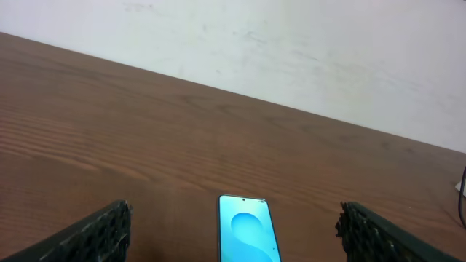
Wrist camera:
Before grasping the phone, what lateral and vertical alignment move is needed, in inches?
Correction is 1 inch to the right and 6 inches down.
